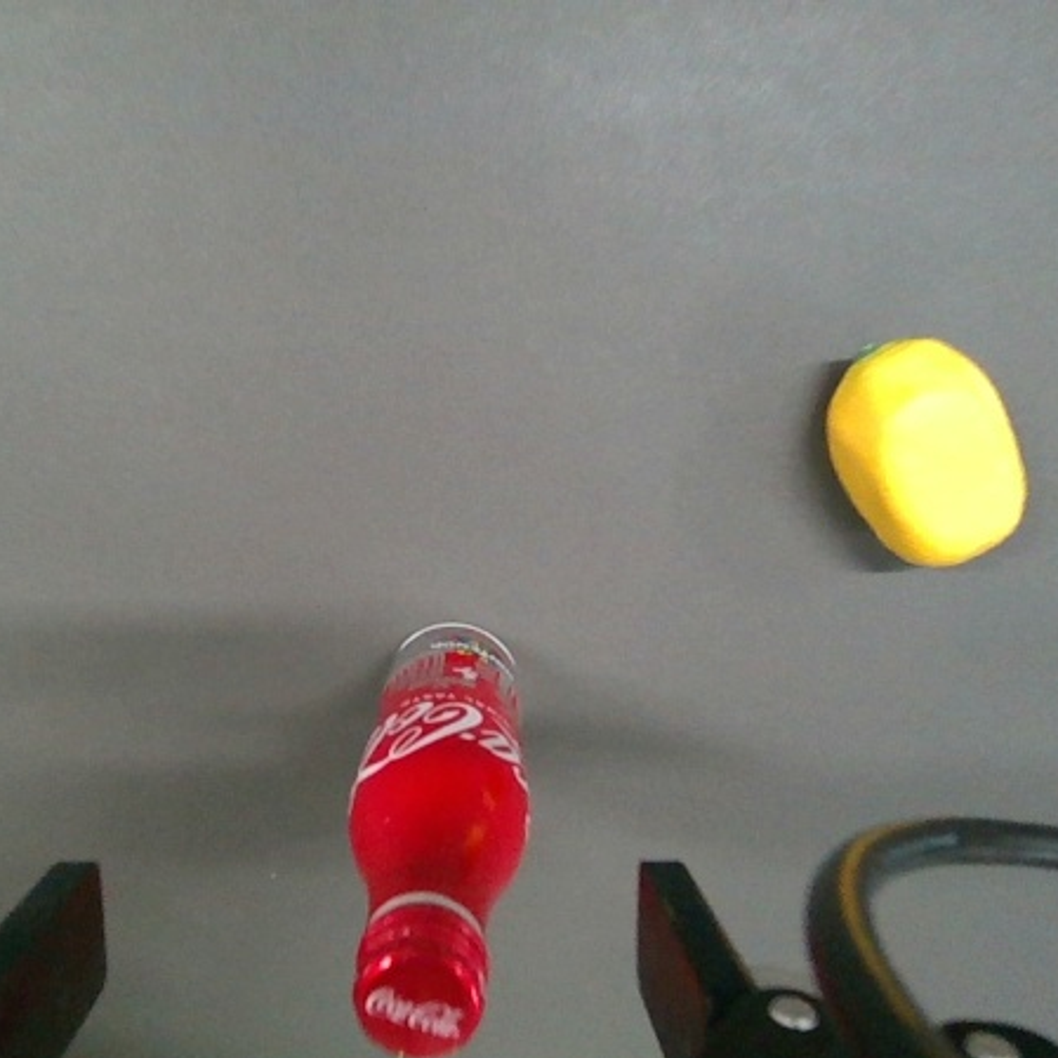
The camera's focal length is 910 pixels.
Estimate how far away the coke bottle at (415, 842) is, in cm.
22.6
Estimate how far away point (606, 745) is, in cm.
36.4
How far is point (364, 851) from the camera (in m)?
0.220
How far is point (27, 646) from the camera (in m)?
0.365
